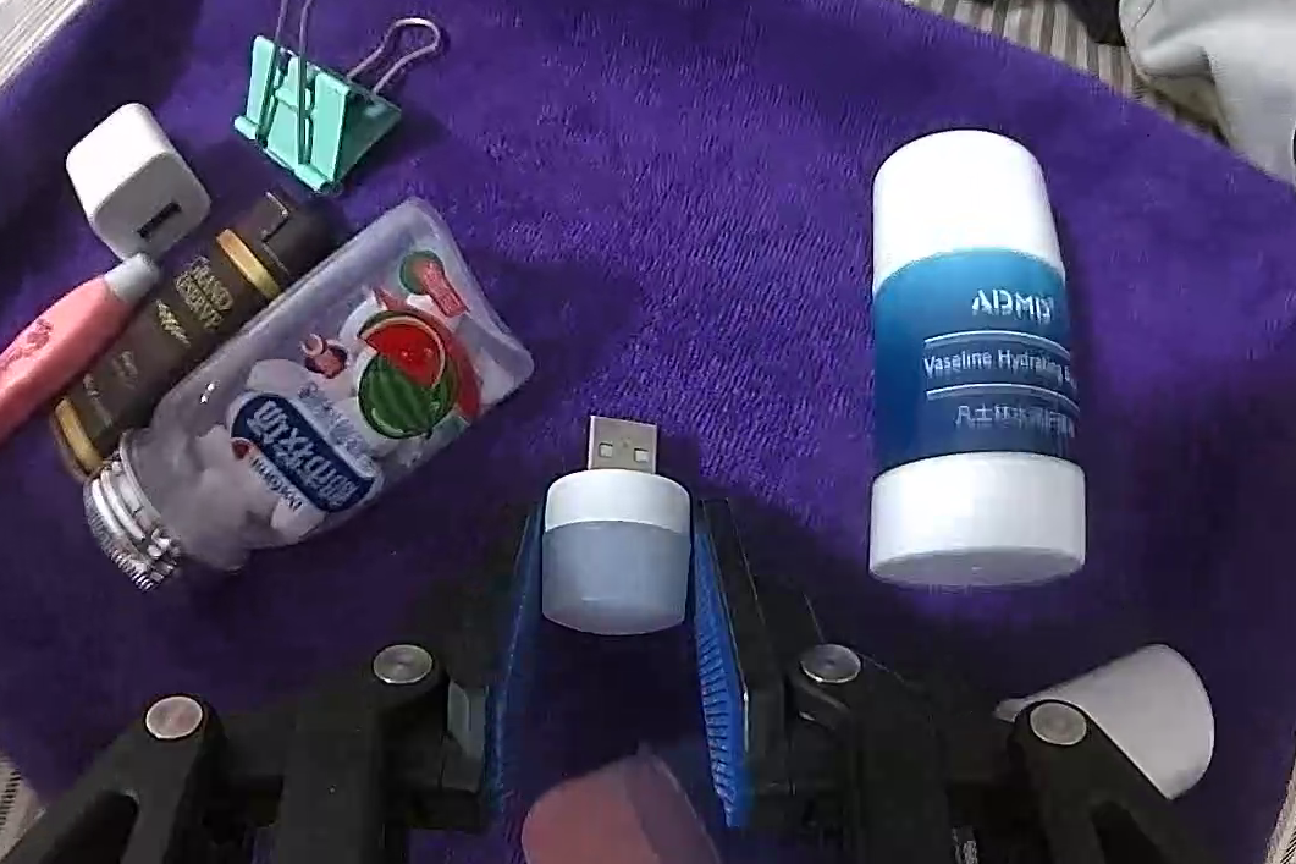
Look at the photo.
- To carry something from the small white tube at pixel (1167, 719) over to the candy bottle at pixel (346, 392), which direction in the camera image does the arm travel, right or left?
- left
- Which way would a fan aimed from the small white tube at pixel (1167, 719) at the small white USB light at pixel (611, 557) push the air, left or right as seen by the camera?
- left
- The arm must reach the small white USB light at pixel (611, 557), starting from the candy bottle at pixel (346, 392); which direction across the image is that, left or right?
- right
